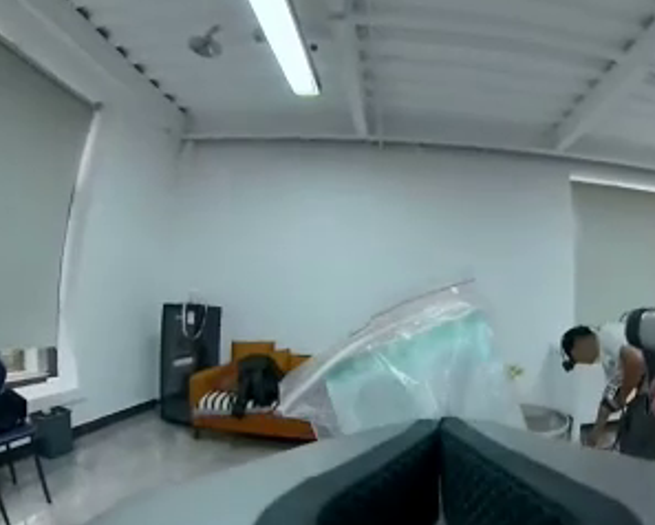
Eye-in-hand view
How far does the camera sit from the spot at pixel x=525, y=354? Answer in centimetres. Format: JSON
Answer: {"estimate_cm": 260.1}
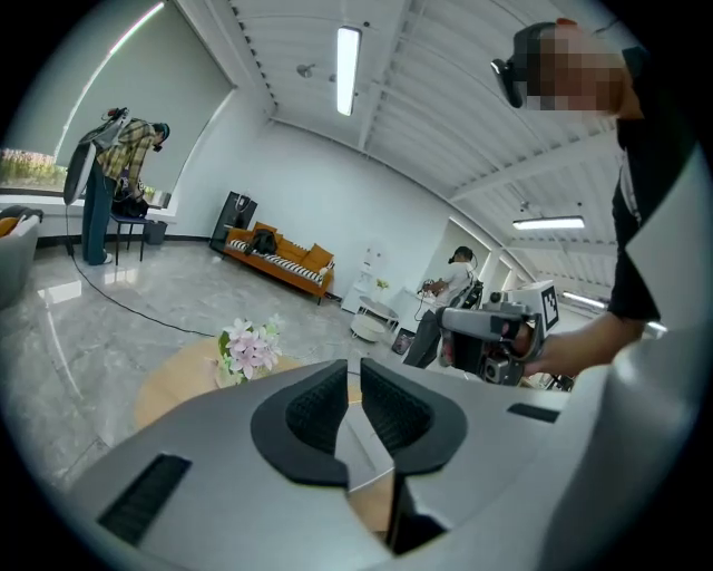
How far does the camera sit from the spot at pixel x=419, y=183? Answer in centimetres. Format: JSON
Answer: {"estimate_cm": 272.1}
